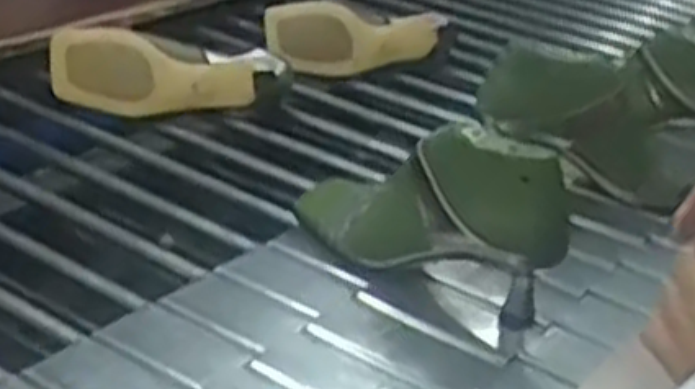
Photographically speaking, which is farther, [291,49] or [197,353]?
[291,49]

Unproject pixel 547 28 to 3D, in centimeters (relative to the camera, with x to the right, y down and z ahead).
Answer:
(27.4, -22.9, 163.1)

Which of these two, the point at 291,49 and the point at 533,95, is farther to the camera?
the point at 291,49

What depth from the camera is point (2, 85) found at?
118.2cm

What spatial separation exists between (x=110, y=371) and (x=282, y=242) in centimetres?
22.5

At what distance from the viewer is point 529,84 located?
3.719 ft

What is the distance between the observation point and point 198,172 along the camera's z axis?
106.7 cm

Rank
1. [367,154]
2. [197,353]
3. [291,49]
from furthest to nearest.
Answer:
[291,49], [367,154], [197,353]

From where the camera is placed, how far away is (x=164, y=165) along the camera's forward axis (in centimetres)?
105.9

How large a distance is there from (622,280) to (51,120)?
1.802 feet

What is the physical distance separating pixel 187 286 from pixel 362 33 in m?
0.547

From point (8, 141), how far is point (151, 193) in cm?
15.7

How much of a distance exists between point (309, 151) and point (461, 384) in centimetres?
39.9

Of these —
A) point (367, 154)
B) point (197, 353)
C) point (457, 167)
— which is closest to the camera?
point (197, 353)

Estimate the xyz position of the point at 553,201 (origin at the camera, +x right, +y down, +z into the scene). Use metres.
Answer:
(0.145, 0.005, 0.835)

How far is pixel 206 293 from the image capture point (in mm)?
856

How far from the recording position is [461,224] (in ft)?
2.758

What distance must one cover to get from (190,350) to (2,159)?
0.344 meters

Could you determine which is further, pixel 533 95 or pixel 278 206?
pixel 533 95

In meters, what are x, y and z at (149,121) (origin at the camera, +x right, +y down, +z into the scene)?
(-0.193, -0.071, 1.130)

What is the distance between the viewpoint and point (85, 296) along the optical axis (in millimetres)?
825

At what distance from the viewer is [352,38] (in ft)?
4.341

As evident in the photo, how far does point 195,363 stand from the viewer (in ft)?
2.482
